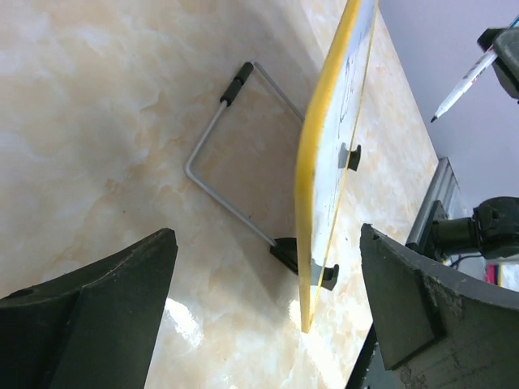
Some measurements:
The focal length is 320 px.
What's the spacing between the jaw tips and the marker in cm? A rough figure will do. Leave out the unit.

27

